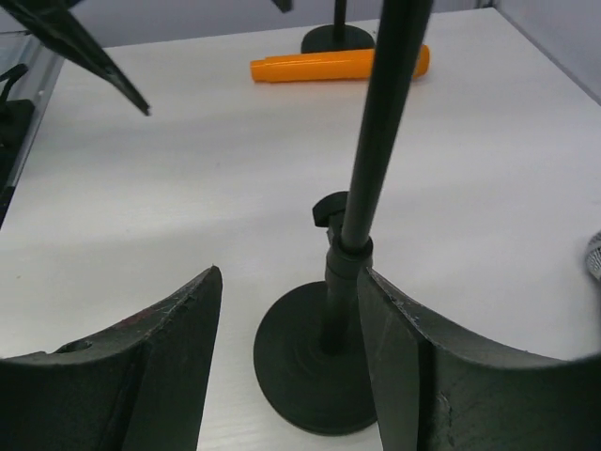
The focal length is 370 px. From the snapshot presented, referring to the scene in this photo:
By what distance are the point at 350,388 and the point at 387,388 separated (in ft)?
0.543

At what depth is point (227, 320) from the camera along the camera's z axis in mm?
301

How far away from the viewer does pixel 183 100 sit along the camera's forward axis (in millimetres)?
481

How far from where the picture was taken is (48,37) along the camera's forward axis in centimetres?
18.7

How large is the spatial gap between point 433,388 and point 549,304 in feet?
0.976

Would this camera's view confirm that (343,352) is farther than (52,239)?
No

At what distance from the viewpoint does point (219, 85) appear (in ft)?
1.637

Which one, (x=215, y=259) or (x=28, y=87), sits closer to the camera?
(x=215, y=259)

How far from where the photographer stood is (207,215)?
1.200 ft

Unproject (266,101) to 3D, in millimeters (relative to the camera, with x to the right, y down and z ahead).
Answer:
(-44, -165, 476)

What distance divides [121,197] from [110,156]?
0.070 m

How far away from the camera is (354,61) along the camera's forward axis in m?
0.473

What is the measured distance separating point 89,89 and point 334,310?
484 mm

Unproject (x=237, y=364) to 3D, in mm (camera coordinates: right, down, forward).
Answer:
(-48, 103, 280)

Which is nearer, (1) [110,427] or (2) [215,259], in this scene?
(1) [110,427]

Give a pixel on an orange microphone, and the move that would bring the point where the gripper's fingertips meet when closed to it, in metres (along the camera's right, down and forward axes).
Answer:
[338,64], offset (0.053, -0.233, 0.326)

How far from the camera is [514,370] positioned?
4.5cm

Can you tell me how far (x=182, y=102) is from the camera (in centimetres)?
47.7
